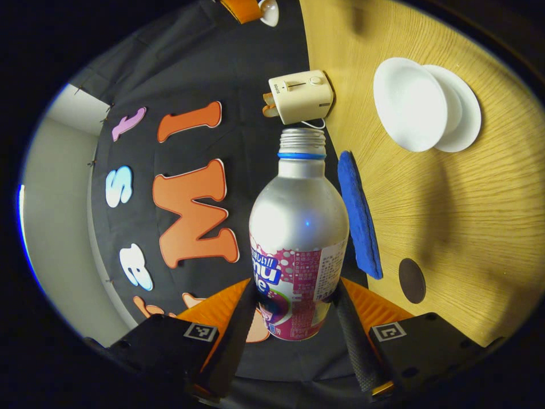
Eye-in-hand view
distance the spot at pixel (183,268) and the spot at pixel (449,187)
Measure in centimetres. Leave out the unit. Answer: 58.1
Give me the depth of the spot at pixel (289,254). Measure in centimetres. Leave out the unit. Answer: 8.3
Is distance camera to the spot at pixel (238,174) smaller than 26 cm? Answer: No.
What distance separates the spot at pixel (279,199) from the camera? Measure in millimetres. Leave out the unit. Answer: 89
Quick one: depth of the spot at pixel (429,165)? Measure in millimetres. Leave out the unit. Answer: 119
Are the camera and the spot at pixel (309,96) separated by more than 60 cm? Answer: No.
